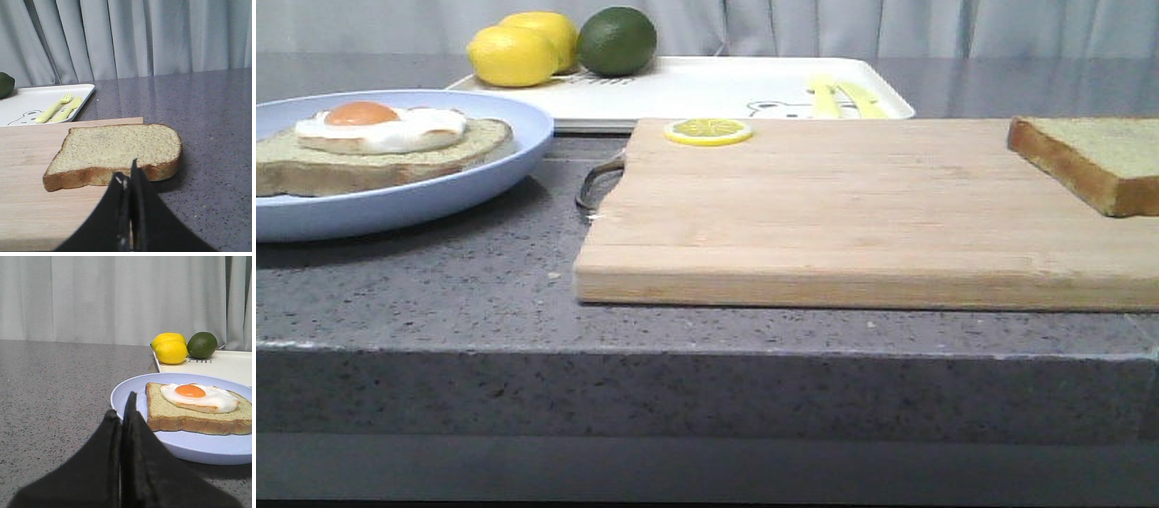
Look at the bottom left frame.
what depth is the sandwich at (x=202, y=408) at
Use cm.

Around 31.7cm.

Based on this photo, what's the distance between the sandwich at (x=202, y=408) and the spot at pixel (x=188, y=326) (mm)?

Around 502mm.

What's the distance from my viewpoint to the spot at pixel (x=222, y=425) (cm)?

Around 30.4cm.

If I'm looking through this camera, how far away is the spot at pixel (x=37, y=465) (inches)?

Around 10.2in.

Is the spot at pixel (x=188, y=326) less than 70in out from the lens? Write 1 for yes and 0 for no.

1

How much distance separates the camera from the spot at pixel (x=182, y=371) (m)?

Around 0.550m.

